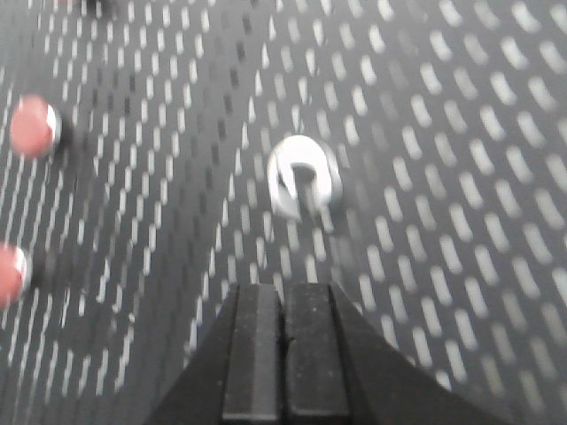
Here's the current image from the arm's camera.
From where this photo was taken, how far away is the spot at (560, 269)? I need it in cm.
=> roughly 17.9 cm
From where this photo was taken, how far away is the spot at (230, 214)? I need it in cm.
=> roughly 25.5 cm
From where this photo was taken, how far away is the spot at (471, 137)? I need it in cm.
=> roughly 19.7 cm
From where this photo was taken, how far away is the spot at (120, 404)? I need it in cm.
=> roughly 28.4 cm
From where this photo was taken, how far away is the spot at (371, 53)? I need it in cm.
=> roughly 22.2 cm
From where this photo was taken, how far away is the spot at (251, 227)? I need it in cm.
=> roughly 24.8 cm
